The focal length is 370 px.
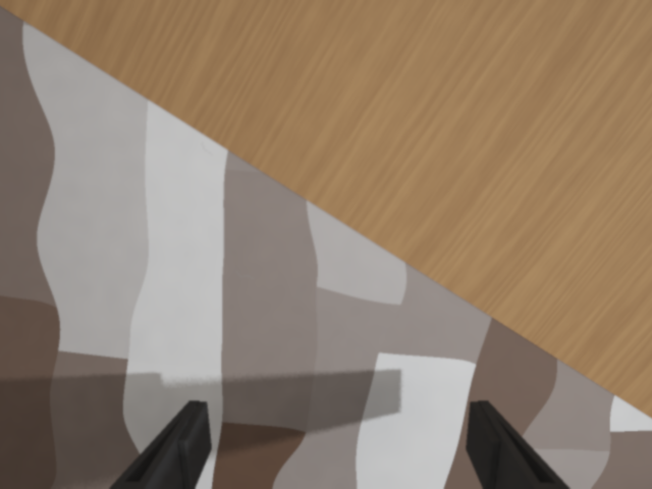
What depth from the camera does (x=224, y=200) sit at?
109 mm

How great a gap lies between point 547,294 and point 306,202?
8.1 cm

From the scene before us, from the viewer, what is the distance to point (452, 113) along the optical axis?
103 mm

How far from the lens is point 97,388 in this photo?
124mm

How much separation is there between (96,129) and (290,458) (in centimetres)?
12.1

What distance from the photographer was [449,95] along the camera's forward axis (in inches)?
4.02

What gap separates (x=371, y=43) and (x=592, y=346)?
11.6 centimetres

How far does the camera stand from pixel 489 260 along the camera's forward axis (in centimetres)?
11.3

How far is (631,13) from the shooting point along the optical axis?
0.319ft

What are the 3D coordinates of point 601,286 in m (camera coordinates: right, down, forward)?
(0.086, 0.013, 0.115)

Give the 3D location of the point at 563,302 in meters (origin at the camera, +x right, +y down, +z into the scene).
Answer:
(0.075, 0.018, 0.116)

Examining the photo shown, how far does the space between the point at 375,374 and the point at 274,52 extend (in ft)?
0.33

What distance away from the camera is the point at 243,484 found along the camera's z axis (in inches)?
5.25

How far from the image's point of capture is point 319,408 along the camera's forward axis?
12.6cm

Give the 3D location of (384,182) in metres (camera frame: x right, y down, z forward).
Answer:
(0.017, -0.018, 0.108)

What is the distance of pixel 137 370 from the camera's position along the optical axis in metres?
0.12
